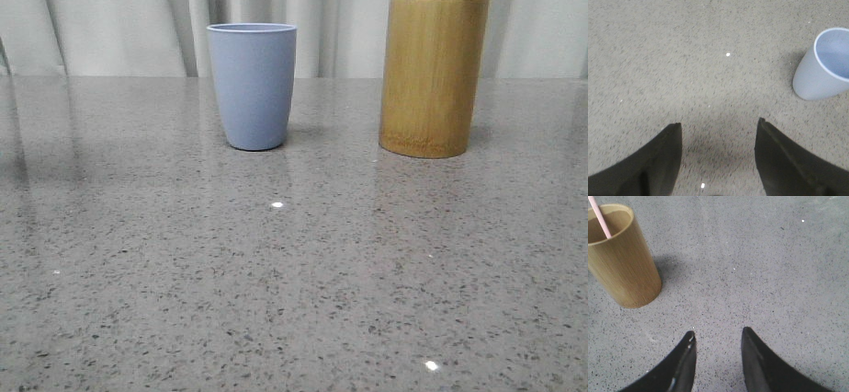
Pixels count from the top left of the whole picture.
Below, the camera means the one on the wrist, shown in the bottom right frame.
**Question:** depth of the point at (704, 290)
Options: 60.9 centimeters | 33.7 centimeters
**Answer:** 33.7 centimeters

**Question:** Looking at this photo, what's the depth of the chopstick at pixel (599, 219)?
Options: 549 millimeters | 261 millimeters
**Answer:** 261 millimeters

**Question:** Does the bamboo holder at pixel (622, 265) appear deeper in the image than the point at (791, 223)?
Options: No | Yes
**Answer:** No

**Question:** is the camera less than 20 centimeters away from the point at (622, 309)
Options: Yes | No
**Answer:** No

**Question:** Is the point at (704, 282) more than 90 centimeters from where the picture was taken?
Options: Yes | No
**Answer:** No

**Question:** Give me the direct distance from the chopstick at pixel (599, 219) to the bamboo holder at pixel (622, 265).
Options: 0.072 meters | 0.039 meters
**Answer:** 0.072 meters

